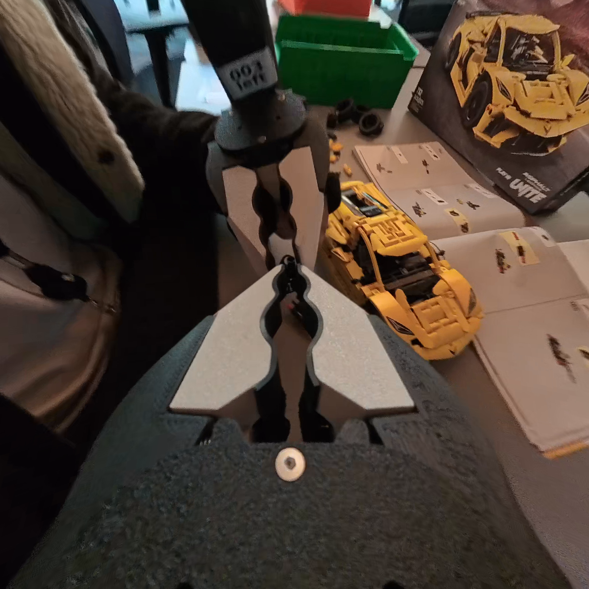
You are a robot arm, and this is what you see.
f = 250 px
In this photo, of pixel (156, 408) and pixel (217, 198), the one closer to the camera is pixel (156, 408).
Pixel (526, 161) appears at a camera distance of 41 cm.
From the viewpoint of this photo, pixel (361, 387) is 7 cm away.
